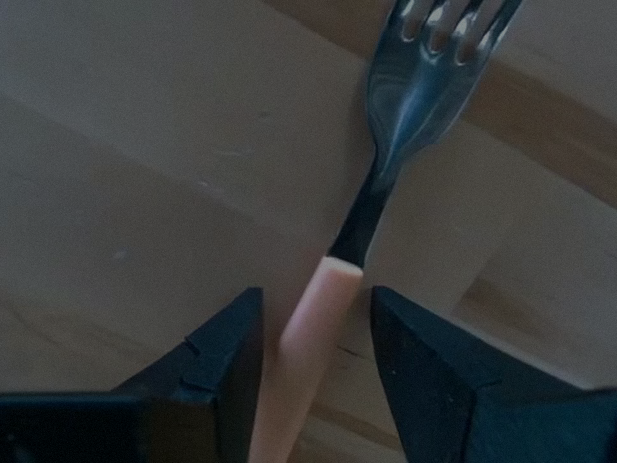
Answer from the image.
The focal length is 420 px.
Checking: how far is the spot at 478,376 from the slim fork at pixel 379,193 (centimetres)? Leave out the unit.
5.1
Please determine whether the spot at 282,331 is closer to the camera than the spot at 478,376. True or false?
false
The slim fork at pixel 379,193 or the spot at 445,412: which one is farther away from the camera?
slim fork at pixel 379,193
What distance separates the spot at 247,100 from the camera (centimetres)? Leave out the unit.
9.7
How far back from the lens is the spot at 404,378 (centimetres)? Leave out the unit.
8.6
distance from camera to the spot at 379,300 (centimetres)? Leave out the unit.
9.9
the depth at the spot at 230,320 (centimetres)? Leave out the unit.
8.1
